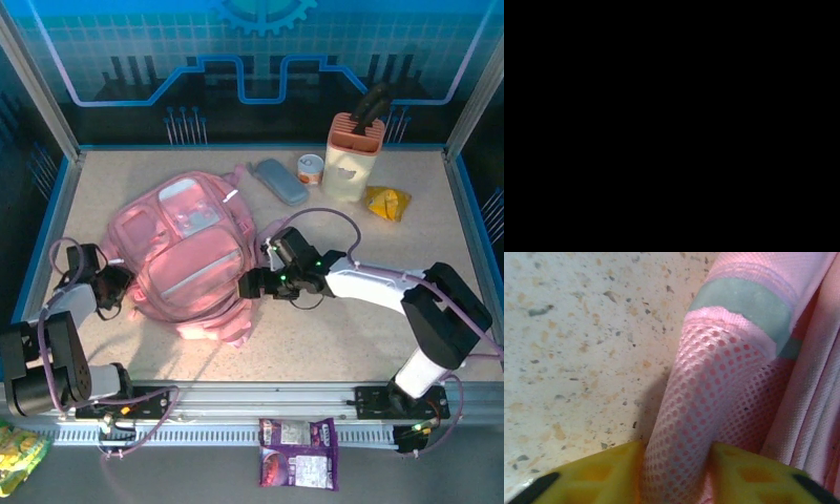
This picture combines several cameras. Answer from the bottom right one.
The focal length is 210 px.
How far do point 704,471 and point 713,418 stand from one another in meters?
0.026

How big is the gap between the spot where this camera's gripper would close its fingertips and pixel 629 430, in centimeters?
2.3

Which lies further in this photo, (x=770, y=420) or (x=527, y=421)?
(x=770, y=420)

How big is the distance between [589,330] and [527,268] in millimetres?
26

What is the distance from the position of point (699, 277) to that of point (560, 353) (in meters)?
0.069

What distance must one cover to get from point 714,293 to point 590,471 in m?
0.074

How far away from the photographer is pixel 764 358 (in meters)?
0.067

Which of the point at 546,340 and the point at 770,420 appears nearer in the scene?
the point at 546,340

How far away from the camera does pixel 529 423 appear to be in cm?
7.3

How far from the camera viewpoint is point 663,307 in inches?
3.49

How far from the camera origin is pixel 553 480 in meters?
0.060

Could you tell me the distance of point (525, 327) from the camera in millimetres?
67

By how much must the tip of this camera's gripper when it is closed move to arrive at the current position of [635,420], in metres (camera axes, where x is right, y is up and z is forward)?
(-0.018, 0.015, 0.001)

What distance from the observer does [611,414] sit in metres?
0.088

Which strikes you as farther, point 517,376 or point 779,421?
point 779,421

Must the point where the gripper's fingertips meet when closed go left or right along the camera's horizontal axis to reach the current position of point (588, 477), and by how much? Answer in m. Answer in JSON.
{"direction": "left", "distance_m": 0.029}

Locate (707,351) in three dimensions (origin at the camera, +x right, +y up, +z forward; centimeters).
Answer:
(1.1, 0.8, 6.3)

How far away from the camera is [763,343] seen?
6.4cm

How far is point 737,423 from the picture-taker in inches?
3.72

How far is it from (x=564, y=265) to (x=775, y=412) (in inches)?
4.22

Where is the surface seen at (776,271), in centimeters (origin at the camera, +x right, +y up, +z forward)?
(3.3, 3.4, 6.4)

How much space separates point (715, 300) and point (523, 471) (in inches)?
3.65

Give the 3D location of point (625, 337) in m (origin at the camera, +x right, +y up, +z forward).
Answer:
(-0.019, 0.017, 0.084)

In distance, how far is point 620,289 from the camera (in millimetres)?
79
